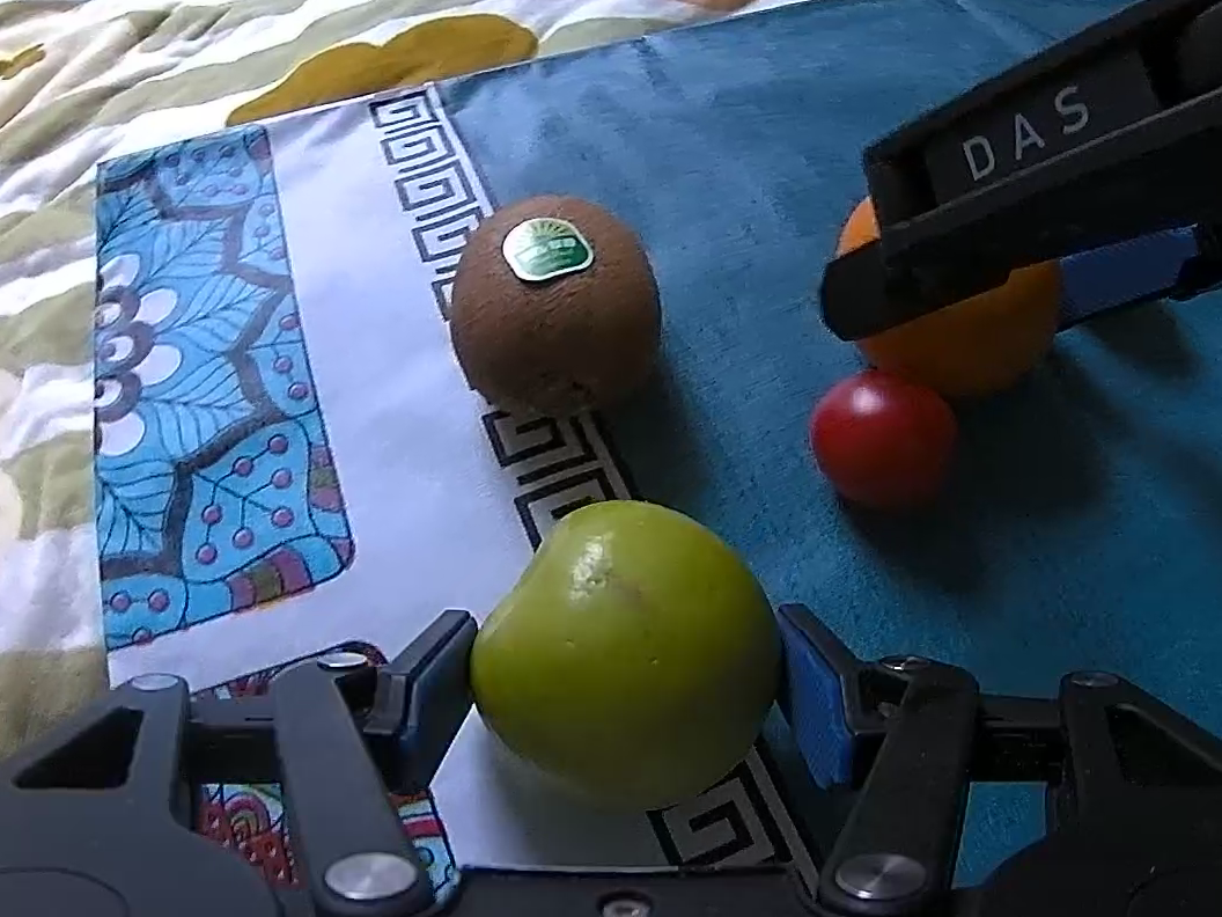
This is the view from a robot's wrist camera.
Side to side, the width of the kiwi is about 4.8 cm.
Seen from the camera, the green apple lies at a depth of 11.9 cm.
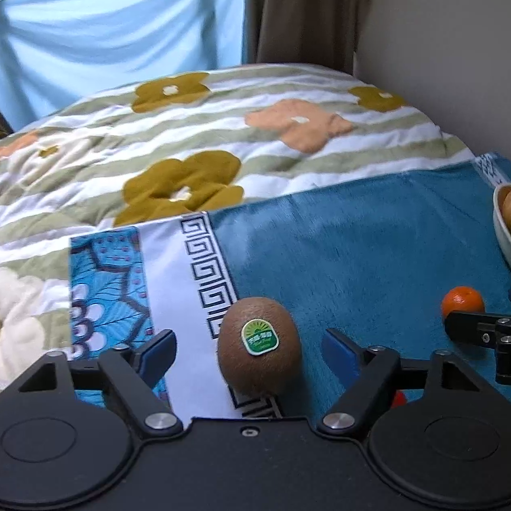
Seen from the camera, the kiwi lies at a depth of 16.0 cm.
